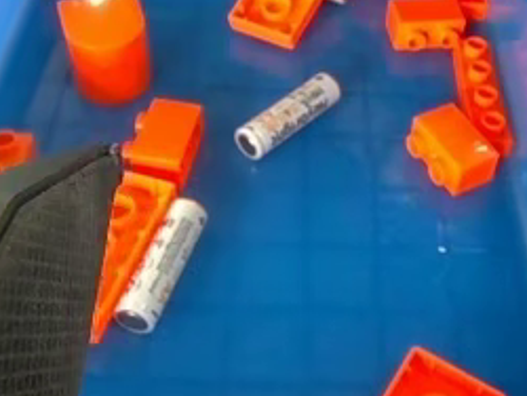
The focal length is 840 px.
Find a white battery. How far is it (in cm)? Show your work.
Position in the image: (142, 306)
Edges: (128, 330), (194, 203)
Span in the image = √((194 - 128)² + (330 - 203)²) = 143 px
Physical span ≈ 4.5 cm
Depth = focal length × physical span / span in the image = 840 × 4.5 / 143 = 26.4 cm
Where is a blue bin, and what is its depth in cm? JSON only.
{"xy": [334, 264], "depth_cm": 27.7}
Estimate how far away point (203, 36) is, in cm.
35.2
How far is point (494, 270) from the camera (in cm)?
27.7
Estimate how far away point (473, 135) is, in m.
0.301
